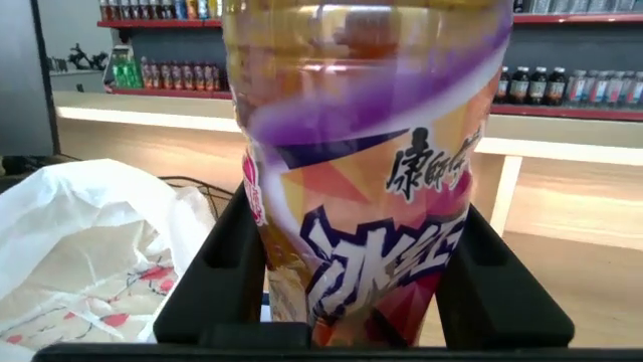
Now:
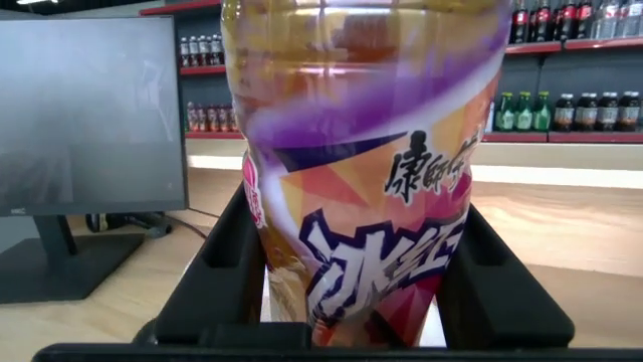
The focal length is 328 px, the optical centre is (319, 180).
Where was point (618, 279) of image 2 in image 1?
hidden
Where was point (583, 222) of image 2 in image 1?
hidden
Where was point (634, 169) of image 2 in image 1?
hidden
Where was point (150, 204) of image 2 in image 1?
[20, 146]
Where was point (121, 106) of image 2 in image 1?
out of view
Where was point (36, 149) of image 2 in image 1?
out of view
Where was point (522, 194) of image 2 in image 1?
hidden
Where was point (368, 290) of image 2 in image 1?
moved
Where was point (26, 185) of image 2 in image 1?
out of view
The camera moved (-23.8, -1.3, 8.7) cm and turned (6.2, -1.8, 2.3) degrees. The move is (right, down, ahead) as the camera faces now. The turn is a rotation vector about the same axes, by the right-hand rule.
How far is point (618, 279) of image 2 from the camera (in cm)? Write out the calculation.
Match in image 1: hidden, so can't triangulate
Depth by eye ≈ 44.0 cm
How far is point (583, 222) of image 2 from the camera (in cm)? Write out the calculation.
Match in image 1: hidden, so can't triangulate
Depth by eye ≈ 44.7 cm
